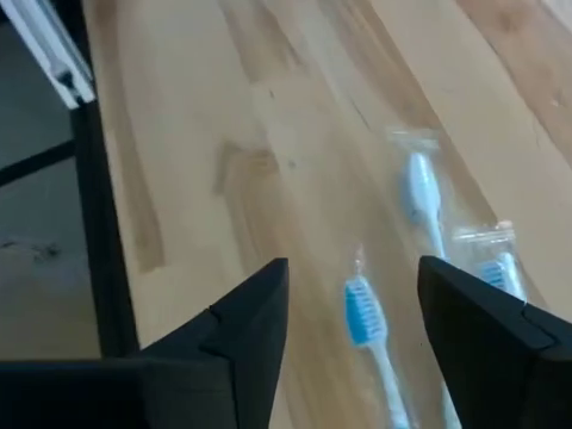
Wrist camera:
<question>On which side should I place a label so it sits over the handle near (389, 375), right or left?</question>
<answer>right</answer>
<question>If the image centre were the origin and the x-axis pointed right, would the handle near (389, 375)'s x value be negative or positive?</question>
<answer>positive</answer>
